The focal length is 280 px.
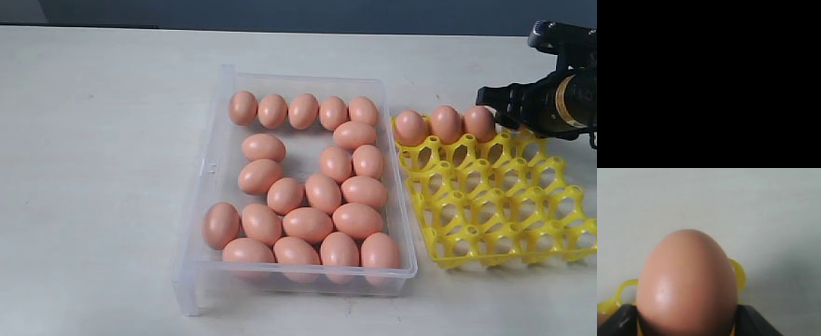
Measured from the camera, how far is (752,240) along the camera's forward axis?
0.187 meters

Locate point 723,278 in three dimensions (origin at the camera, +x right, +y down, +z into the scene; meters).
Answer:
(0.005, 0.010, 0.107)

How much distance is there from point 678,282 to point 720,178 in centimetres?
12.1

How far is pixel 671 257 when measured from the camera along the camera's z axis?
10.7 centimetres

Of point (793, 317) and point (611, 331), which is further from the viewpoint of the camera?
point (793, 317)

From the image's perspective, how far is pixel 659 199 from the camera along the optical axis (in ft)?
0.655

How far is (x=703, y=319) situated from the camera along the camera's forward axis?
10.1cm

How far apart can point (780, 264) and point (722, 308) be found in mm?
87

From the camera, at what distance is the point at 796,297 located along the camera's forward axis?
0.572ft

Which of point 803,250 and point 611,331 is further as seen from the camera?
point 803,250

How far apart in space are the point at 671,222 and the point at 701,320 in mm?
105

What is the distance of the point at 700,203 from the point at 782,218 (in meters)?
0.056

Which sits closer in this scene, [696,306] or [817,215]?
[696,306]

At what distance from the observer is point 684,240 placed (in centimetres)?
11.1

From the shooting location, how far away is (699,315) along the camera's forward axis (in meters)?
0.100

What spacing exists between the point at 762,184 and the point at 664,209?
0.071 meters

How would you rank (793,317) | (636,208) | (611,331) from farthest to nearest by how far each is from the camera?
(636,208) > (793,317) > (611,331)

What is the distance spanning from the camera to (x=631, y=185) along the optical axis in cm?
20.4

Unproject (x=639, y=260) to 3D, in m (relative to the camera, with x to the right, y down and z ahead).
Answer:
(-0.046, 0.006, 0.186)

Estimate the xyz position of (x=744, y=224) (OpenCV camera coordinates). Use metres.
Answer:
(0.024, -0.018, 0.191)

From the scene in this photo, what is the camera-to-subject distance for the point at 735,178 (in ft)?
0.664

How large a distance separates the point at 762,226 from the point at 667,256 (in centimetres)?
9.9

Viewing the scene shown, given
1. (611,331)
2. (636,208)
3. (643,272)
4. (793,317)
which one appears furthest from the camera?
(636,208)
